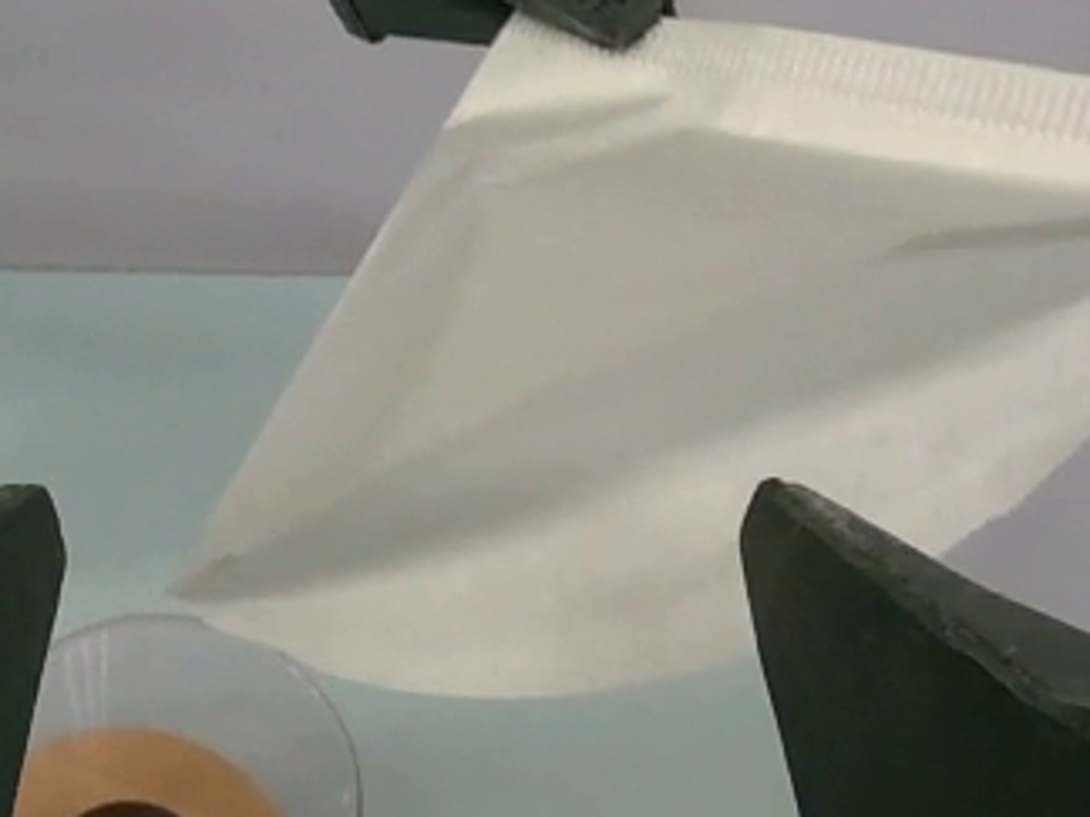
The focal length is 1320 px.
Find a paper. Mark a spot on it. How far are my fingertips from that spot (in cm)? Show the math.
Where the fingertips would meet: at (397, 513), depth ~ 14.9 cm
Paper: at (681, 270), depth ~ 18.1 cm
Forward = object depth - fingertip depth = 18.1 - 14.9 = 3.2 cm
Right of the fingertips ~ 3.9 cm
Down from the fingertips ~ -3.0 cm
Straight-line distance = sqrt(forward**2 + right**2 + down**2) = sqrt(3.2**2 + 3.9**2 + (-3.0)**2) = 5.9 cm
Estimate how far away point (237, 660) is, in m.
0.448
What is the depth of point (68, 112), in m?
0.858
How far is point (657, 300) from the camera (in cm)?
18.0
